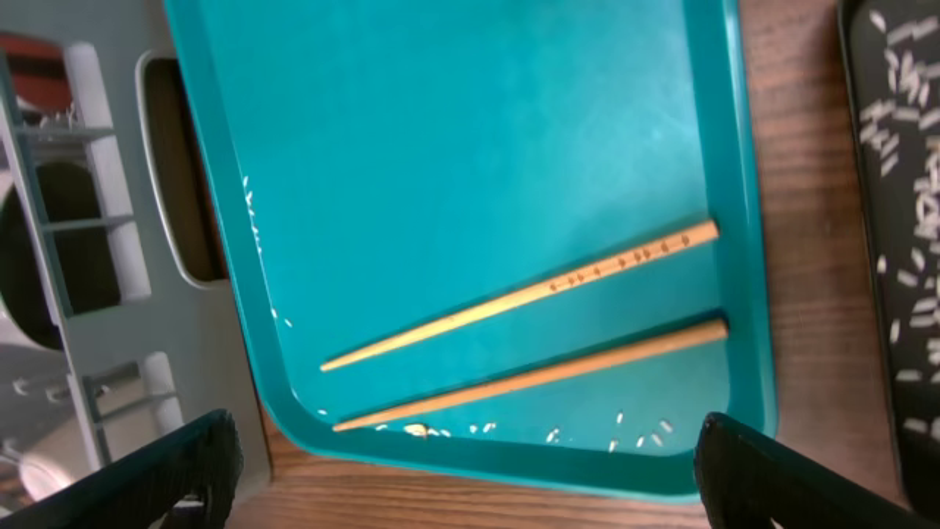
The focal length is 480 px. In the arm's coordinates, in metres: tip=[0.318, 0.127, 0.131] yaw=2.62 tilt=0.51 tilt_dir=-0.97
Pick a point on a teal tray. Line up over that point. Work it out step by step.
Teal tray: at (458, 144)
Spot straight below the gripper: (605, 283)
Offset right in the image ~ -0.074 m
Offset up in the image ~ 0.061 m
Image right, in the arm's axes = (cos(yaw), sin(yaw)) = (cos(2.62), sin(2.62)) = (-0.867, 0.498)
Image up, in the arm's axes = (-sin(yaw), cos(yaw)) = (-0.498, -0.867)
Move = offset right * image right + offset up * image up = -0.074 * (-0.867, 0.498) + 0.061 * (-0.498, -0.867) = (0.034, -0.090) m
Goal = tip + move = (0.318, 0.127) + (0.034, -0.090) = (0.352, 0.037) m
Distance to move = sqrt(0.034**2 + (-0.090)**2) = 0.096 m
Lined up already (within 0.02 m)? 0.096 >= 0.02, so no
